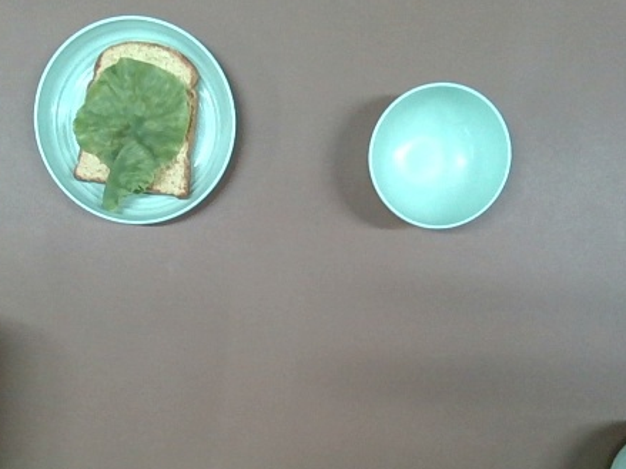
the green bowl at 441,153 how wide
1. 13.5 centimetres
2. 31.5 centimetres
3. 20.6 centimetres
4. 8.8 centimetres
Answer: 1.
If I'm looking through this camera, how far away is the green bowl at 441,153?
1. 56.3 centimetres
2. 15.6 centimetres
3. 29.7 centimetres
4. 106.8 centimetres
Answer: 1.
